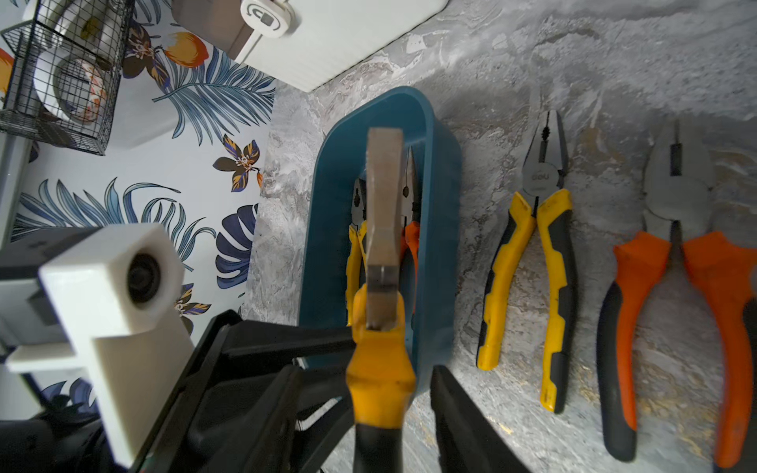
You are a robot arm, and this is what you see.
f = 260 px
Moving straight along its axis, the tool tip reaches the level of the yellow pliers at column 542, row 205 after 9.8 cm.
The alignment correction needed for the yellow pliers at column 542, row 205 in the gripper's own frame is 11.2 cm right and 2.6 cm up.
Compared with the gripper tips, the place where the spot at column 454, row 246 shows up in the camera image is higher.
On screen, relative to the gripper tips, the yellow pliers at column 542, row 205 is higher.
